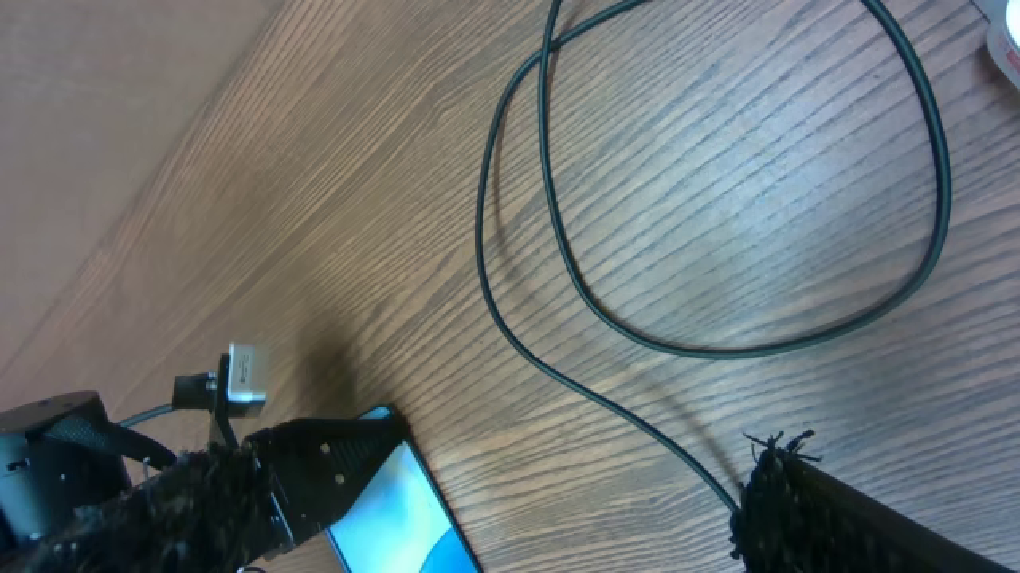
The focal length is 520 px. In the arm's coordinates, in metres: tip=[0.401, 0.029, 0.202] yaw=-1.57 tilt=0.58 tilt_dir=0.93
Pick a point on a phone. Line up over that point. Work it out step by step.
Phone: at (399, 535)
Spot straight below the gripper: (688, 316)
Error right in the picture ~ -0.194 m
Error up in the picture ~ -0.176 m
Picture right, in the arm's axes = (cos(yaw), sin(yaw)) = (cos(-1.57), sin(-1.57)) = (0.001, -1.000)
Picture up, in the arm's axes = (-sin(yaw), cos(yaw)) = (1.000, 0.001)
Move = error right * picture right + error up * picture up = -0.194 * (0.001, -1.000) + (-0.176) * (1.000, 0.001) = (-0.176, 0.194) m
New position = tip + move = (0.401, 0.029) + (-0.176, 0.194) = (0.225, 0.223) m
Distance to move = sqrt((-0.176)**2 + 0.194**2) = 0.262 m
Lined up to begin with (within 0.02 m)? 0.262 >= 0.02, so no
